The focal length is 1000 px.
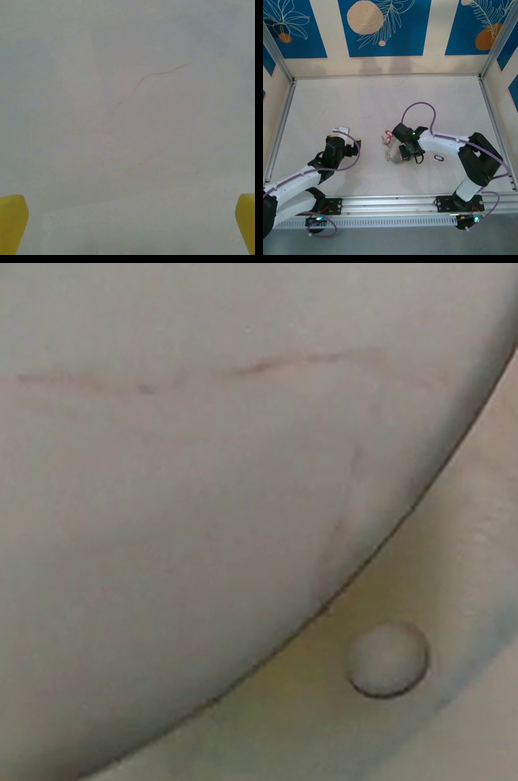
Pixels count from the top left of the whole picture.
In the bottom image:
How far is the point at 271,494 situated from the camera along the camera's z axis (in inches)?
4.10

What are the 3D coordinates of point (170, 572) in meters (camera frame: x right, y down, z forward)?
(-0.009, 0.005, 0.106)

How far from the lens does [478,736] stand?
115mm

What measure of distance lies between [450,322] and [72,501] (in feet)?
0.140

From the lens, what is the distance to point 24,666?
0.353 feet

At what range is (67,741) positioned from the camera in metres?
0.111

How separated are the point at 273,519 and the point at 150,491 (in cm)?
1.3

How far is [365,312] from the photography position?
99mm

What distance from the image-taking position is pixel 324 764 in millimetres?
115

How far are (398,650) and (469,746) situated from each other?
1.5 cm

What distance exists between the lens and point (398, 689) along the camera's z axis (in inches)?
4.43

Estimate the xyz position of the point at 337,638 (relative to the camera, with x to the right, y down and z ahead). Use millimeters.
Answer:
(8, 13, 110)

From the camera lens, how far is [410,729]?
114 millimetres

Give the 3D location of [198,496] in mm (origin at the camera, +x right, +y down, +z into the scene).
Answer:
(-6, -3, 103)

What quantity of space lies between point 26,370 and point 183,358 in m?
0.016

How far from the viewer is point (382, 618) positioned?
0.110 m

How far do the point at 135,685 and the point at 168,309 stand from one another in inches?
1.62

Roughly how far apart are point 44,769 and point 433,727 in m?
0.044
